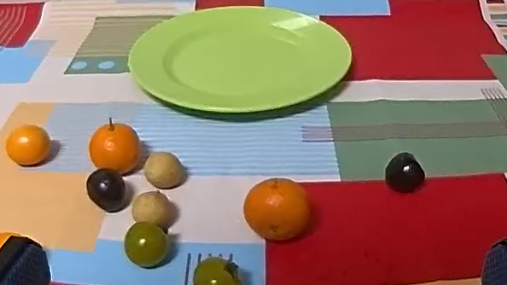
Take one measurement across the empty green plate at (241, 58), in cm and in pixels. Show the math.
True size ≈ 21.8 cm
Opposite edges: (127, 61), (352, 61)
Size in pixels = 352 - 127 = 225 px
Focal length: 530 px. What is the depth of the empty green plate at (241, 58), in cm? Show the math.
Distance = focal length * true size / size in pixels = 530 * 21.8 / 225 = 51.4 cm
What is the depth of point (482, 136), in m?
0.423
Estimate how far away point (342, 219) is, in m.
0.345
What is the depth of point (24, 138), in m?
0.378
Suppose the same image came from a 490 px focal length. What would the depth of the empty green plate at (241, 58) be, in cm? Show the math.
Distance = focal length * true size / size in pixels = 490 * 21.8 / 225 = 47.5 cm
